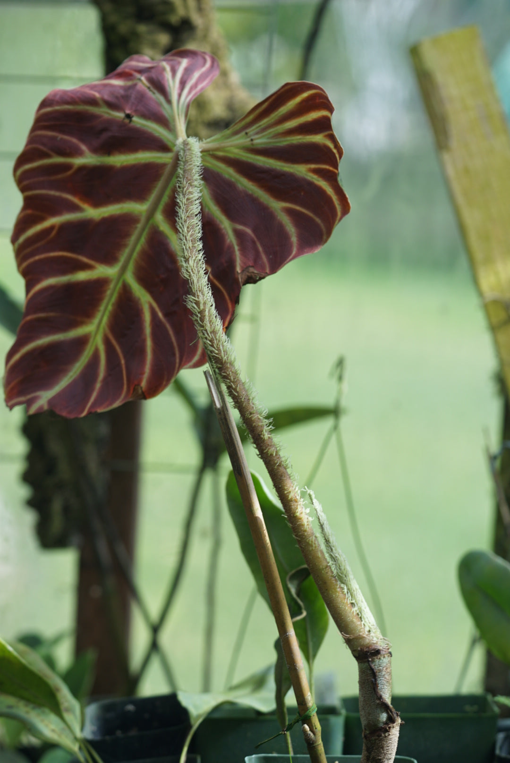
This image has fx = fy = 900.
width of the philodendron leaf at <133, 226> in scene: 16.1cm
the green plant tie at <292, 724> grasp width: 0.3cm
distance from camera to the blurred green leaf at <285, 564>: 52.3cm
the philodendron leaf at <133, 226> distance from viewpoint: 54.0cm
